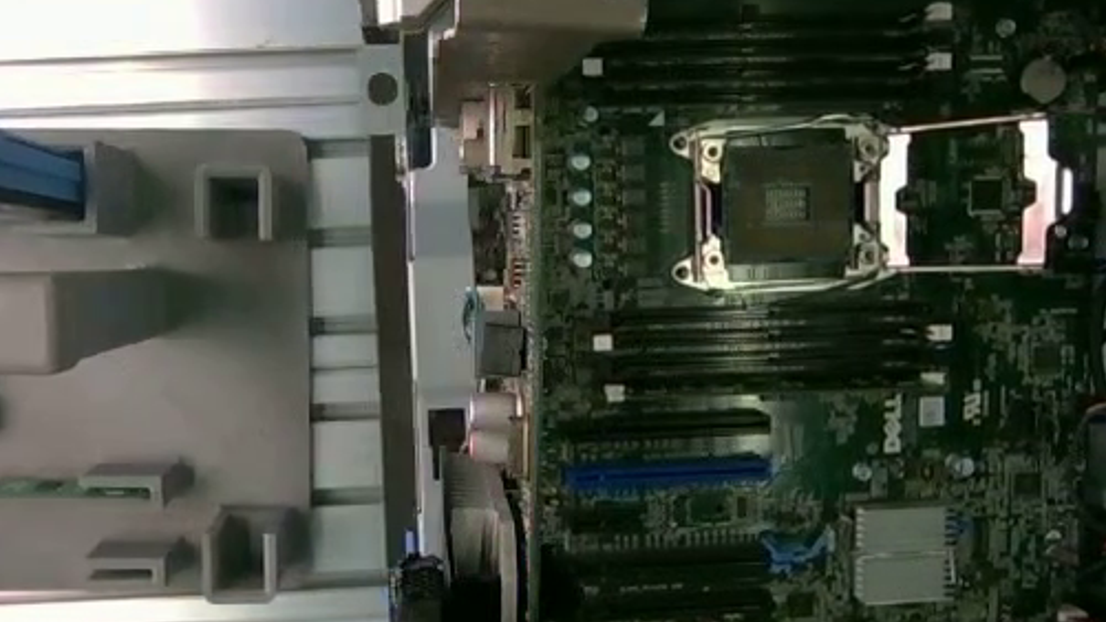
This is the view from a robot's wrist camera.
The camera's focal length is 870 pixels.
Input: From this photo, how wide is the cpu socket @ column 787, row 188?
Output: 79mm
